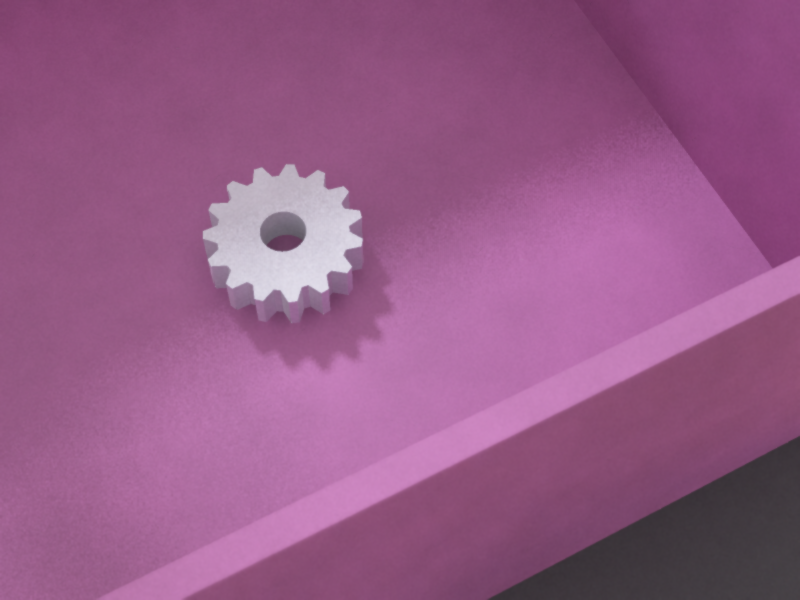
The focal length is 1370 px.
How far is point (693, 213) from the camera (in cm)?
42.2
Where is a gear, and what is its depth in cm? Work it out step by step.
Pixel: (294, 268)
Opposite edges: (204, 243), (362, 243)
Span in the image = 362 - 204 = 158 px
Physical span ~ 4.6 cm
Depth = focal length * physical span / span in the image = 1370 * 4.6 / 158 = 39.9 cm
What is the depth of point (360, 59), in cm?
44.8
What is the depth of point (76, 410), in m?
0.390
